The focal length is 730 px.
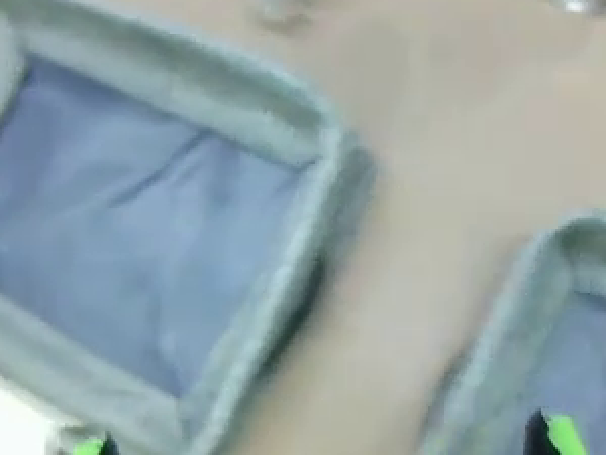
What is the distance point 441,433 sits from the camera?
0.320 meters

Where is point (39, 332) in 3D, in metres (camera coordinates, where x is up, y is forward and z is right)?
(-0.067, 0.455, -0.171)

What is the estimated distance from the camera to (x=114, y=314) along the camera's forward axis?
45.3 centimetres

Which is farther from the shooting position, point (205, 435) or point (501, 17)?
point (501, 17)

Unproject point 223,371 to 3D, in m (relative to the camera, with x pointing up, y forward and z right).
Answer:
(-0.083, 0.420, -0.046)

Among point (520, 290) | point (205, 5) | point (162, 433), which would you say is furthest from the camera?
point (205, 5)

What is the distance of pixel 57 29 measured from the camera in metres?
0.455

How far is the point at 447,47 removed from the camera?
0.456 m

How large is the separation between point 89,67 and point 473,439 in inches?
13.22

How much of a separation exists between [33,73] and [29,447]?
25.7 centimetres

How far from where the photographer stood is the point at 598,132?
43.2cm

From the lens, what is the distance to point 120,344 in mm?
449

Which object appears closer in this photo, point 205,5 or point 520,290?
point 520,290

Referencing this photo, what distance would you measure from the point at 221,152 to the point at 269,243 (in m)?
0.067

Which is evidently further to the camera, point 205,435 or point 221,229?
point 221,229

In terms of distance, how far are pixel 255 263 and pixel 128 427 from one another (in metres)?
0.126

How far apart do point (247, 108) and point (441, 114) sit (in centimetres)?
11.9

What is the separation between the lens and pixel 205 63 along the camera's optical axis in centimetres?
39.3

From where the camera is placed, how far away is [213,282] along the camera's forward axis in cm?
44.5

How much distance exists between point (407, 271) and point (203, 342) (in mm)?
130

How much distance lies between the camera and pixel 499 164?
1.434ft

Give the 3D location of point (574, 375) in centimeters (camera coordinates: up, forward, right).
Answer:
(-8.4, 40.1, 15.7)

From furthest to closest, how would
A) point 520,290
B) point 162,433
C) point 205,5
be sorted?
point 205,5
point 162,433
point 520,290
